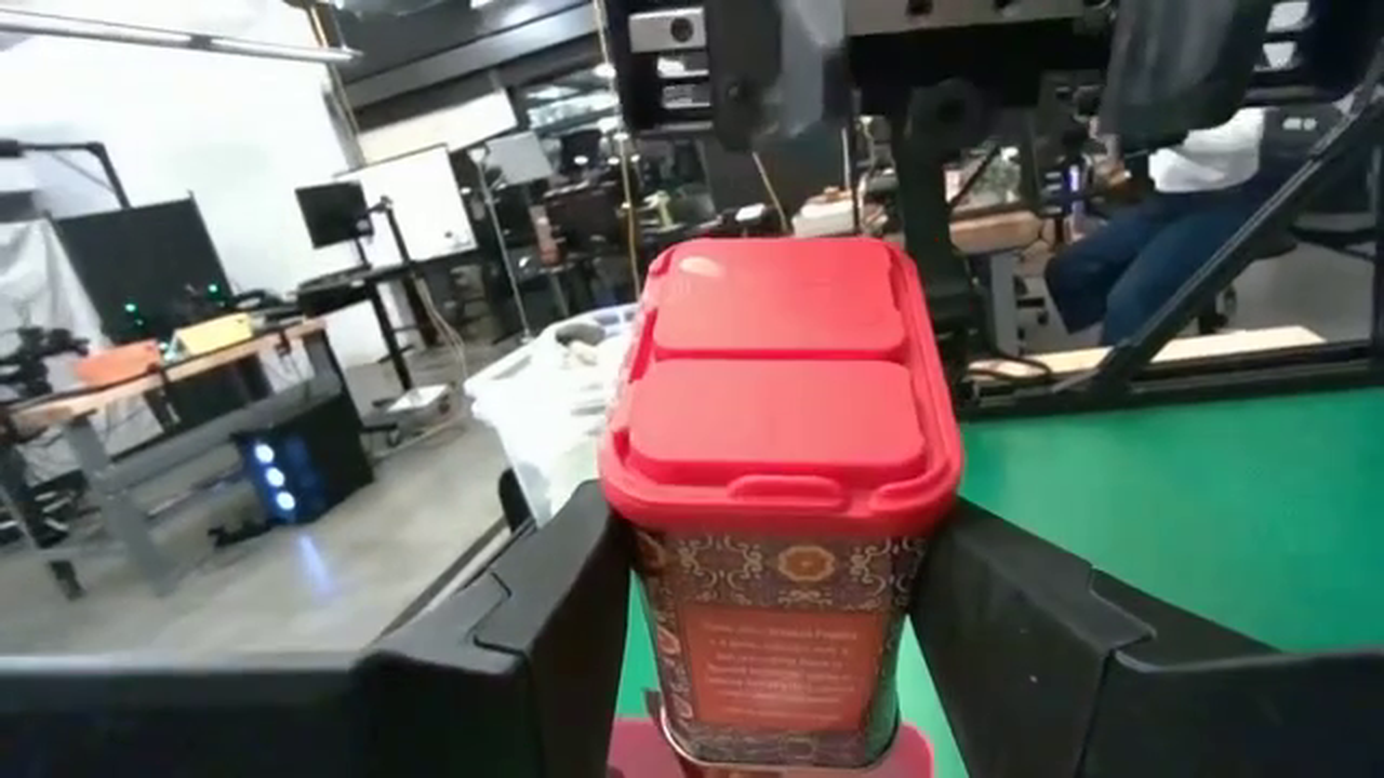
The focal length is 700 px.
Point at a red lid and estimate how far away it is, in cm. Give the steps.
Location: (786, 422)
Edges: (623, 386), (943, 386)
Size in pixels = 943 - 623 = 320 px
Real size: about 4.4 cm
Distance = focal length * real size / size in pixels = 700 * 4.4 / 320 = 9.6 cm
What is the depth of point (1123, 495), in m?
0.52
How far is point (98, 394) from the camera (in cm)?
256.9
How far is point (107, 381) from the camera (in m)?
2.68
